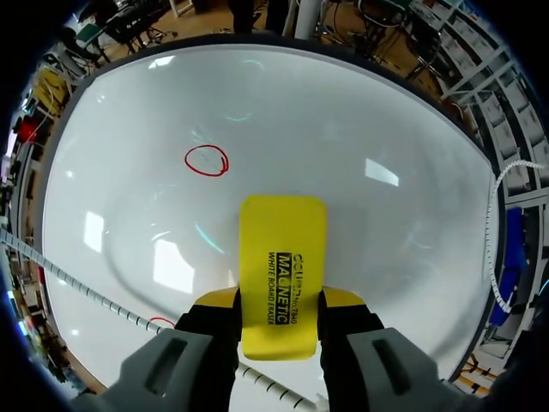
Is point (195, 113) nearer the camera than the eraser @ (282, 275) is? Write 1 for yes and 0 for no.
0
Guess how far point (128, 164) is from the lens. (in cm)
About 12.3 cm.
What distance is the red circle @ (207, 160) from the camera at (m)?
The depth is 0.128 m.
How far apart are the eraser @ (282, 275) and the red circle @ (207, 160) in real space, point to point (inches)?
Looks like 3.9 in.
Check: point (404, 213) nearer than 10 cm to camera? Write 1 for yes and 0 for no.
0
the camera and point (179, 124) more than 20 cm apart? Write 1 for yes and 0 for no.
0
